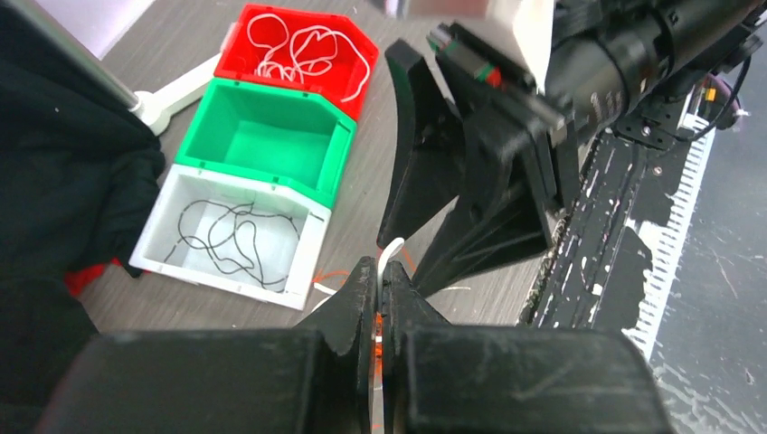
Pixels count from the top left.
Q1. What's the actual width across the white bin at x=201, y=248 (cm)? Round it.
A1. about 12 cm

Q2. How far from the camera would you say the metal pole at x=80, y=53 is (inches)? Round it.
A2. about 16 in

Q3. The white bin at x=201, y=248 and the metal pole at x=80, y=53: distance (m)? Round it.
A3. about 0.24 m

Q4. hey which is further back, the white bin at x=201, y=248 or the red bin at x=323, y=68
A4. the red bin

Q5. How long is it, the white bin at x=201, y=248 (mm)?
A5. about 185 mm

